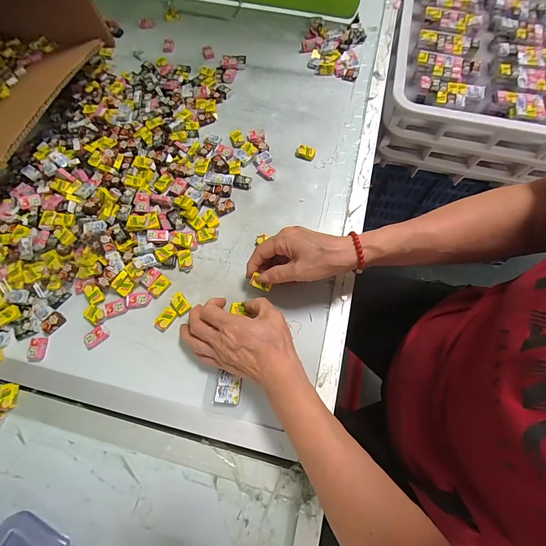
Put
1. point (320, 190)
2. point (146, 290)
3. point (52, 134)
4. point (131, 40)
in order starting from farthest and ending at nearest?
point (131, 40) > point (52, 134) > point (320, 190) > point (146, 290)

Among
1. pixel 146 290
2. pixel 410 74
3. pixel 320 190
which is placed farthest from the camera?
pixel 410 74

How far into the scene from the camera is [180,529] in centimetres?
30.0

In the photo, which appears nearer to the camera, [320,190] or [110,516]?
[110,516]

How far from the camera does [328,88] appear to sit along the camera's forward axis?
515 millimetres

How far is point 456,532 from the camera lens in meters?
0.30

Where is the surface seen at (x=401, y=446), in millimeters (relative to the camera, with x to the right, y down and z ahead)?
(157, 212, 360)

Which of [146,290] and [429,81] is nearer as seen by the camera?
[146,290]

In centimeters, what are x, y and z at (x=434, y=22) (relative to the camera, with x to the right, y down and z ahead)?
(36.2, -56.2, 66.5)

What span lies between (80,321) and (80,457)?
0.15 m

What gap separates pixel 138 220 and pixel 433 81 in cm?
61.6

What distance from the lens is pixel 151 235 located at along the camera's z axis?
394 millimetres

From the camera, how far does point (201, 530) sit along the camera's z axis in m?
0.30

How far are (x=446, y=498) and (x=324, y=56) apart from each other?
673mm

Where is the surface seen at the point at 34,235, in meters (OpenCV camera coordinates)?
(-0.320, -0.050, 0.397)

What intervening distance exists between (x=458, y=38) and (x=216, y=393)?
2.788 feet

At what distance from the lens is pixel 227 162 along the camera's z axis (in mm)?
456

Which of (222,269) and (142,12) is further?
(142,12)

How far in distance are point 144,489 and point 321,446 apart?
205 millimetres

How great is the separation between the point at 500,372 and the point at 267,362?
0.625ft

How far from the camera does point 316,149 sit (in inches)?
18.12

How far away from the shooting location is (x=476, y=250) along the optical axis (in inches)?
12.42

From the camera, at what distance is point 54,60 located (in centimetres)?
53.2
